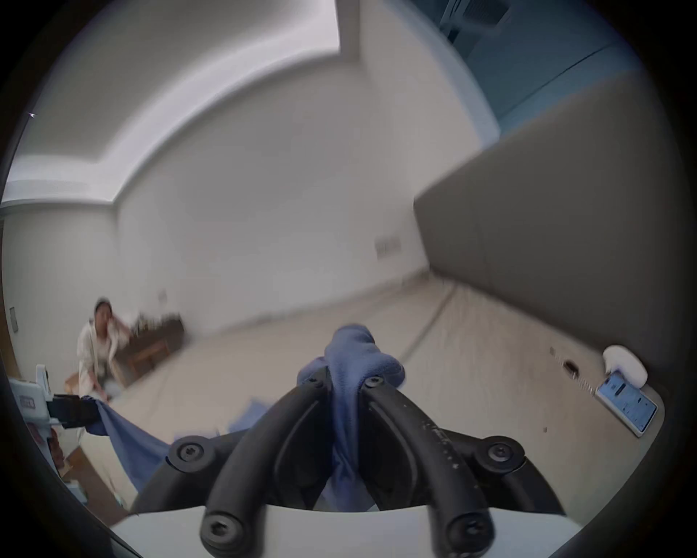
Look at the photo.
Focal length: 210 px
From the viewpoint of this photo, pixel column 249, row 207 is 139.5 centimetres away.
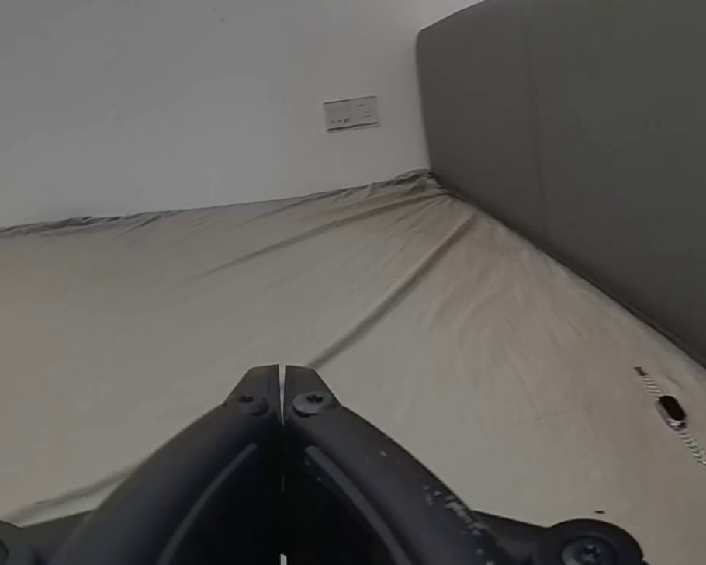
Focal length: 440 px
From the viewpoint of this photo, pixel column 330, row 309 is 74.0 centimetres away.
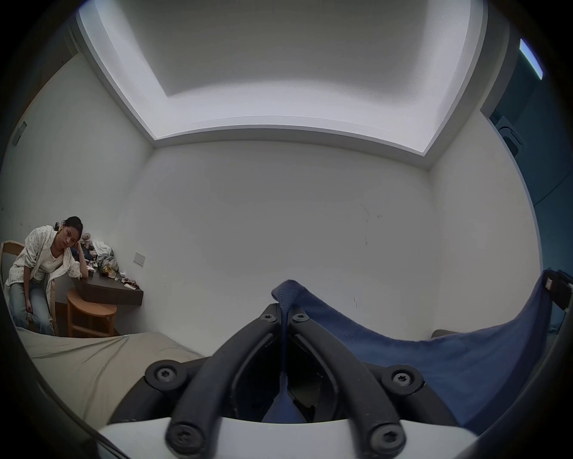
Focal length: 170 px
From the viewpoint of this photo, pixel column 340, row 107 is 116.7 centimetres away.
